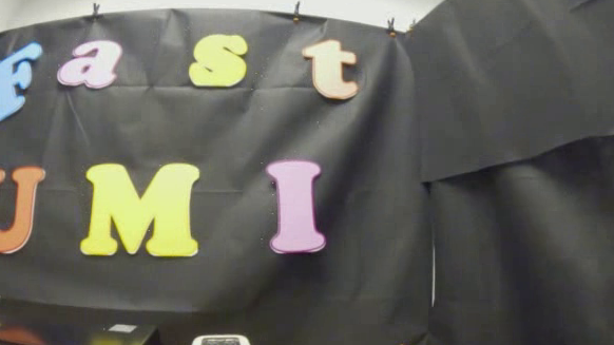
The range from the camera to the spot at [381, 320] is 961 mm.
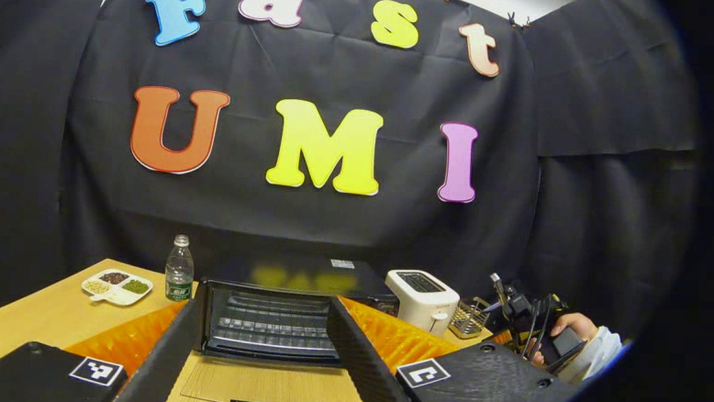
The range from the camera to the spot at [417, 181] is 897 mm.
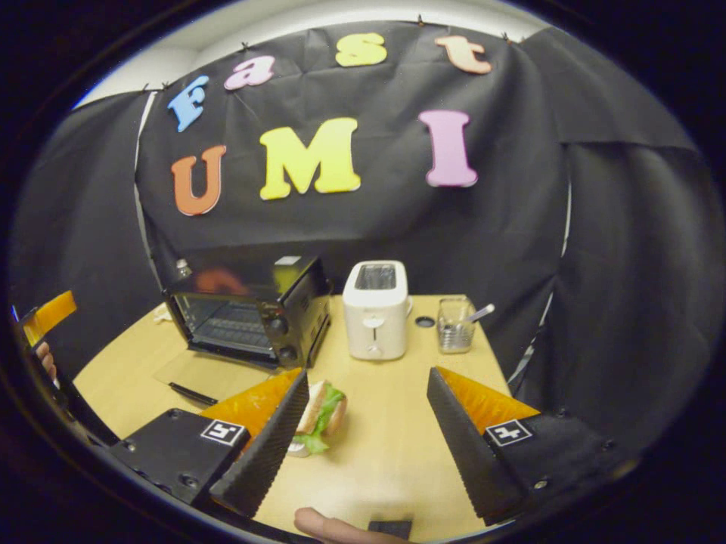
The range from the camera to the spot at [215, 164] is 727 mm.
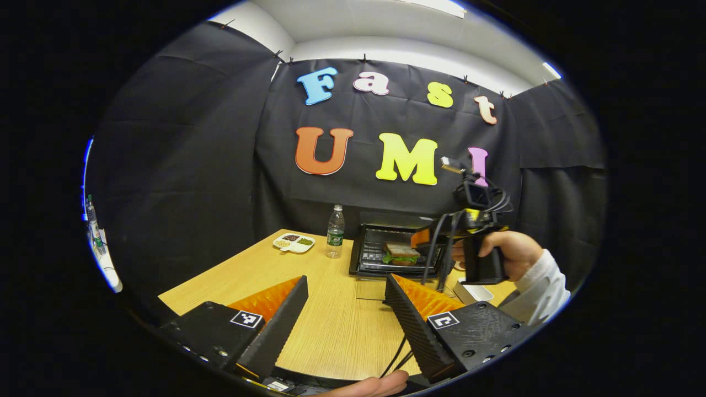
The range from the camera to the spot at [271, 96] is 802 mm.
